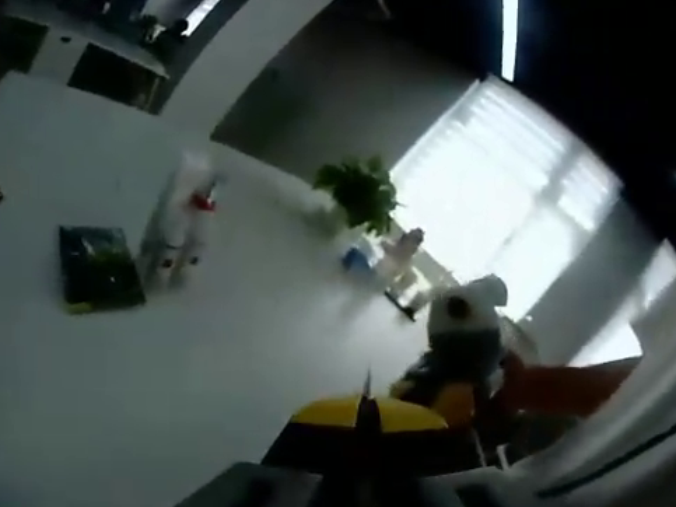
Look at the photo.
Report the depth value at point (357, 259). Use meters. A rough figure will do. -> Around 1.0 m.
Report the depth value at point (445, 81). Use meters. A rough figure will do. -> Around 2.4 m.
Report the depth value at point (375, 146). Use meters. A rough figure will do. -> Around 2.6 m.
